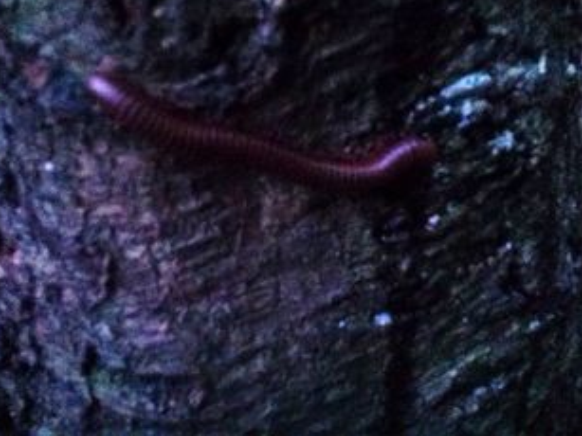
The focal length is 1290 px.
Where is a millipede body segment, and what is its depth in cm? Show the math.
Pixel: (254, 145)
Edges: (88, 88), (421, 175)
Span in pixels = sqrt((421 - 88)^2 + (175 - 88)^2) = 344 px
Physical span ≈ 13.5 cm
Distance from the camera = focal length * physical span / span in pixels = 1290 * 13.5 / 344 = 50.6 cm
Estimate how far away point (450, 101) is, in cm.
54.3
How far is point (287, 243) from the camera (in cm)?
54.3
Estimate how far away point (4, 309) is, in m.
0.59
